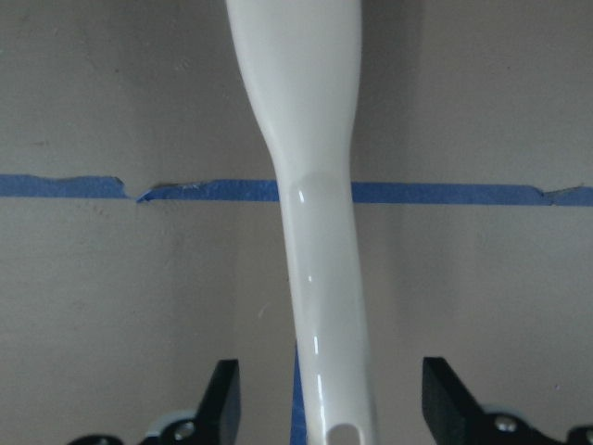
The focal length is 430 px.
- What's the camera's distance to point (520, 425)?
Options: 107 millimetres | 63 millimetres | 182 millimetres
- 107 millimetres
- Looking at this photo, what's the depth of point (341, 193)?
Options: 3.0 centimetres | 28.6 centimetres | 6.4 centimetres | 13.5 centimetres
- 13.5 centimetres
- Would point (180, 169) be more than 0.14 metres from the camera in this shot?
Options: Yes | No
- Yes
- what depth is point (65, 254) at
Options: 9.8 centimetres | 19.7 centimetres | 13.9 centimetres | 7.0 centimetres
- 19.7 centimetres
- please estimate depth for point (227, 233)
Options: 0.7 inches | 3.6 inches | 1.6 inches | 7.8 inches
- 7.8 inches
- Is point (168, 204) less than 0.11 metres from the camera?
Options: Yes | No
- No
